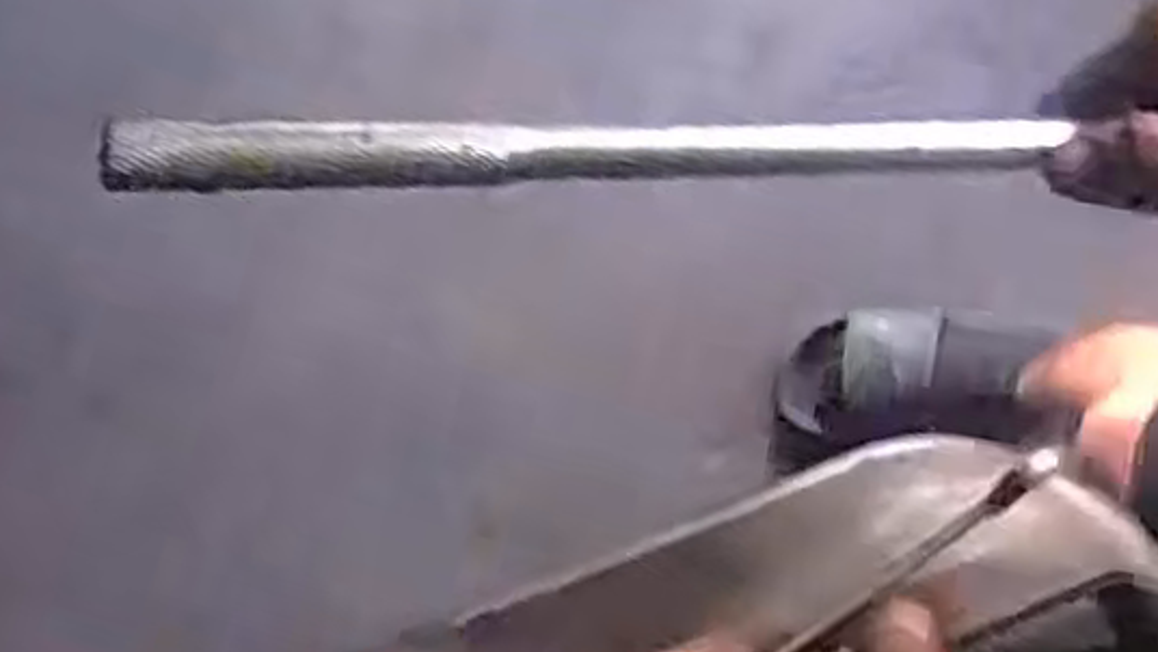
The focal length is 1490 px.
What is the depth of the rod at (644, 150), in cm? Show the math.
Edges: (97, 157), (1050, 157)
Physical span ≈ 23.9 cm
Apparent span = 1050 − 97 = 953 px
Distance from the camera = focal length × physical span / apparent span = 1490 × 23.9 / 953 = 37.4 cm
